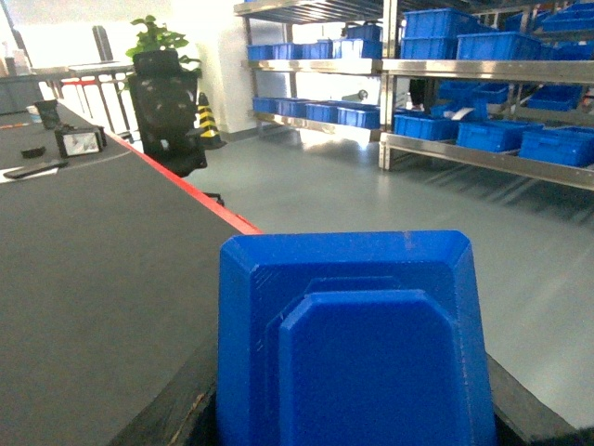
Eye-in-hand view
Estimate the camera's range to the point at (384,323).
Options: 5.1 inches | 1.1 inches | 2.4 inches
2.4 inches
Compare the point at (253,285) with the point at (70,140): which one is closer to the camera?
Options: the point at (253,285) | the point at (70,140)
the point at (253,285)
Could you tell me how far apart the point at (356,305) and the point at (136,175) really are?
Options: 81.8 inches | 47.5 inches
47.5 inches
